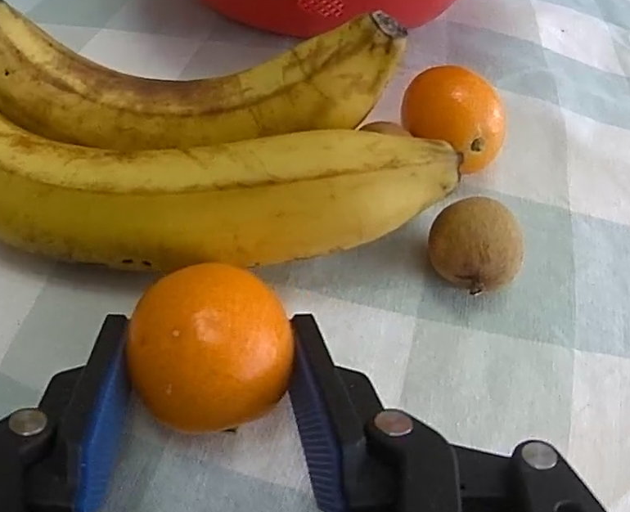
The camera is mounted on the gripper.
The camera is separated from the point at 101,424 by 7.9 centimeters.
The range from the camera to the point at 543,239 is 15.8 centimeters.
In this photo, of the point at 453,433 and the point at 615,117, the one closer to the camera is the point at 453,433.
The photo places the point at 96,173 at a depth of 11.6 centimeters.
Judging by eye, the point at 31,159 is 11.6 centimeters from the camera.
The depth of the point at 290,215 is 11.6 centimeters.
